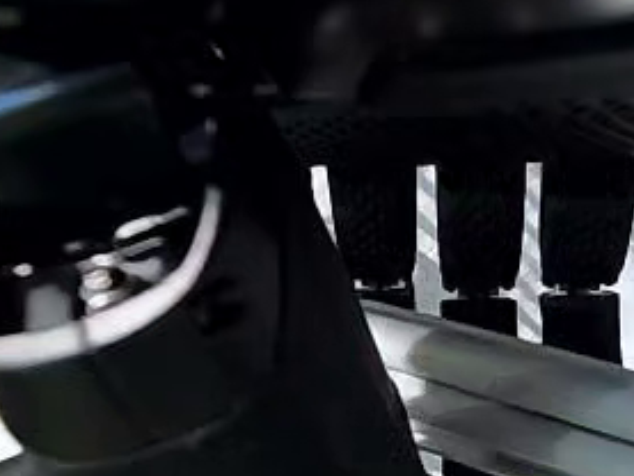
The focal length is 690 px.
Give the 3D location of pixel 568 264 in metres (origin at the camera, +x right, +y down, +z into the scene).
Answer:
(0.046, 0.004, 0.124)

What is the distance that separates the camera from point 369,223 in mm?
122

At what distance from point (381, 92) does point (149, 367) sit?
28 millimetres

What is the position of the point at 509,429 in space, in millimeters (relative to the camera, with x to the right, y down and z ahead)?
(30, 29, 102)

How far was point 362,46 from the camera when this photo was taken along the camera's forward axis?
5.5 cm

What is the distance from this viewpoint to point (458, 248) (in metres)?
0.127

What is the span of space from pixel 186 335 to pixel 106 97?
1.7 cm

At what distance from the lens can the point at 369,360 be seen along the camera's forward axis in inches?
2.55

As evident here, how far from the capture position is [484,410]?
0.344ft

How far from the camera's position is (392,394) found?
0.224ft

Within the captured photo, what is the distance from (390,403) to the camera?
6.8cm

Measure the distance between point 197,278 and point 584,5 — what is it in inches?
1.34

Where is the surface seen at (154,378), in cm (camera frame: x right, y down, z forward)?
(-1.2, 1.1, 5.4)

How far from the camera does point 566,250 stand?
124mm

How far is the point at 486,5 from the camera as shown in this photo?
52 mm
